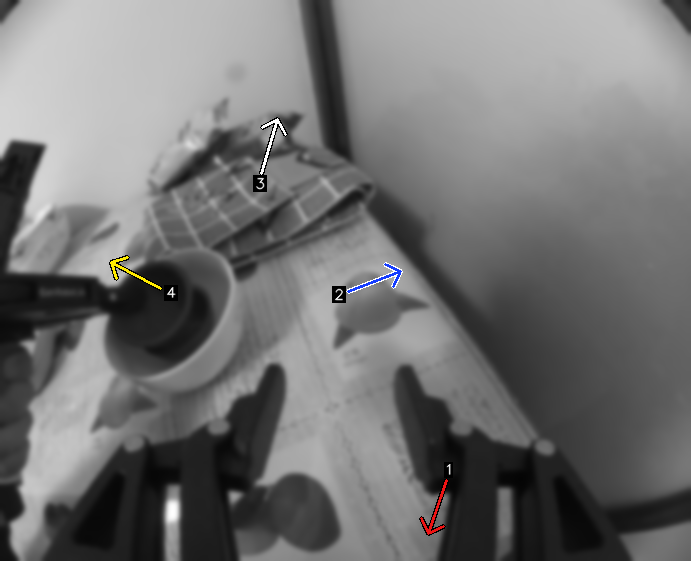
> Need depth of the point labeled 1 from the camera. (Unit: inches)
The point labeled 1 sits 4.6 in from the camera.
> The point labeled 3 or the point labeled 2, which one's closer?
Of the point labeled 2 and the point labeled 3, nearest the camera position is the point labeled 2.
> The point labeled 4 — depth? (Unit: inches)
In camera coordinates, the point labeled 4 has a depth of 13.0 in.
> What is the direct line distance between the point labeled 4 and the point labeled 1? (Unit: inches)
Measured in 3D, the distance from the point labeled 4 to the point labeled 1 is 19.0 in.
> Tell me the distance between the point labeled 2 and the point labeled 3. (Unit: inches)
Going straight from the point labeled 2 to the point labeled 3 covers 12.4 in.
